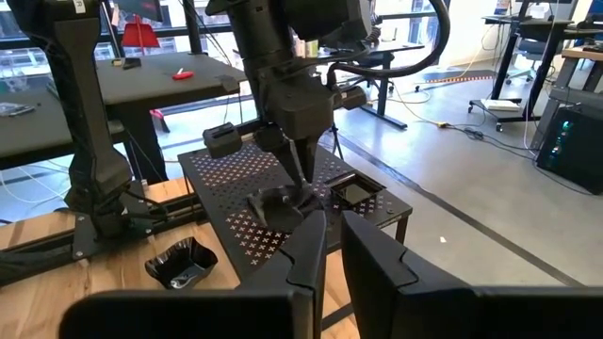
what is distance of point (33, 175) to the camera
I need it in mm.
Maybe 2287 mm.
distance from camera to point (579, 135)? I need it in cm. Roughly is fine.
Point (579, 135) sits about 217 cm away.
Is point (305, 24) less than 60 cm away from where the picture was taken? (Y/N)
Y
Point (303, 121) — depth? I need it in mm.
Its depth is about 284 mm.
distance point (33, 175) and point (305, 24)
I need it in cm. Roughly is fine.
Estimated: 289 cm.
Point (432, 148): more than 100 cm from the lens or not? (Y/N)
Y
